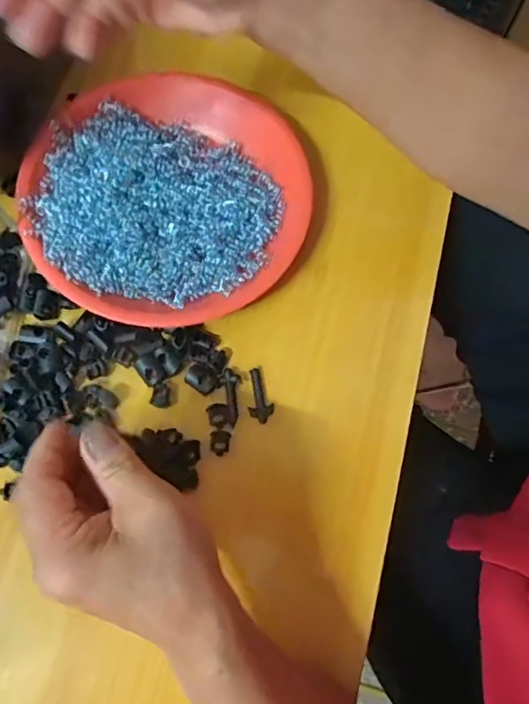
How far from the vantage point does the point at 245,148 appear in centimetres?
40.0

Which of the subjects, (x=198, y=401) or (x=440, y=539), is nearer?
(x=198, y=401)

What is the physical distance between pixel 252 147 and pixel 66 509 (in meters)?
0.28

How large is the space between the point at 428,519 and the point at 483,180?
0.25 metres

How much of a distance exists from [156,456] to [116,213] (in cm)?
16.1

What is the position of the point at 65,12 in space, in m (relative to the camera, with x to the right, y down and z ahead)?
(-0.091, -0.155, 0.248)

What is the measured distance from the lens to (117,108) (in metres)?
0.39

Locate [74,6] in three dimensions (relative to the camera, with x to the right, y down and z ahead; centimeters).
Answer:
(-8.6, -15.7, 24.7)

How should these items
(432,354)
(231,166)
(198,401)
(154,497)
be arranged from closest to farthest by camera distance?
(154,497)
(198,401)
(231,166)
(432,354)

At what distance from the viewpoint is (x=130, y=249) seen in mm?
357

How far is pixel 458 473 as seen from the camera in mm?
415

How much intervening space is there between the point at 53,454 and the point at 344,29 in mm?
236

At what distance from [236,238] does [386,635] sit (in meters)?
0.32

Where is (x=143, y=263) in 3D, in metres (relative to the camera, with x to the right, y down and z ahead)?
(-0.079, -0.059, 0.357)

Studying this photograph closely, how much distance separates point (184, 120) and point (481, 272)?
263mm

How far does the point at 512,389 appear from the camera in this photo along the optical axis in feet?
1.51

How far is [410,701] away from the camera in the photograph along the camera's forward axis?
1.298 ft

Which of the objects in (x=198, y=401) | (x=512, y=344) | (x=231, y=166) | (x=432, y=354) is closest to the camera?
(x=198, y=401)

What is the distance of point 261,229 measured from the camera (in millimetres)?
371

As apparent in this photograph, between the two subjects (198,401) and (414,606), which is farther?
(414,606)

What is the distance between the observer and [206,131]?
0.40m

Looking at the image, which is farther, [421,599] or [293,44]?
[421,599]

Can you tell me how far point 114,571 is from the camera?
0.22 meters
